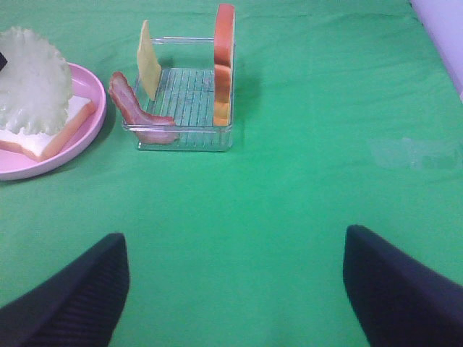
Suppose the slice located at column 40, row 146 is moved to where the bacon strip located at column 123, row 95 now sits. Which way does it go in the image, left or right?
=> right
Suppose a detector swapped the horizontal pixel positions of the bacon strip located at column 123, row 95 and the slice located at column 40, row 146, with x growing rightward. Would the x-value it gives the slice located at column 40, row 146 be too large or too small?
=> too large
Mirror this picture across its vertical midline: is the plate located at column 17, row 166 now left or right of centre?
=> right
